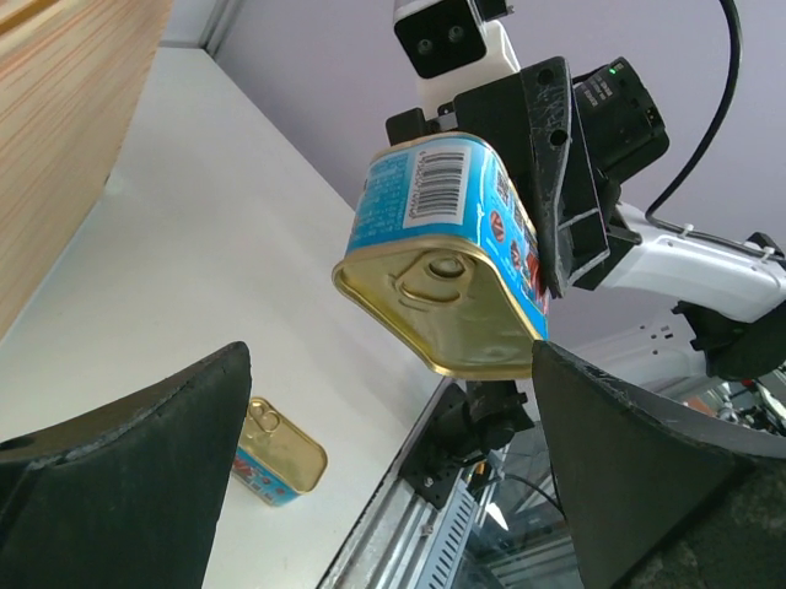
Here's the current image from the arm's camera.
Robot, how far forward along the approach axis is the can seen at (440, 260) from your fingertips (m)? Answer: 0.016 m
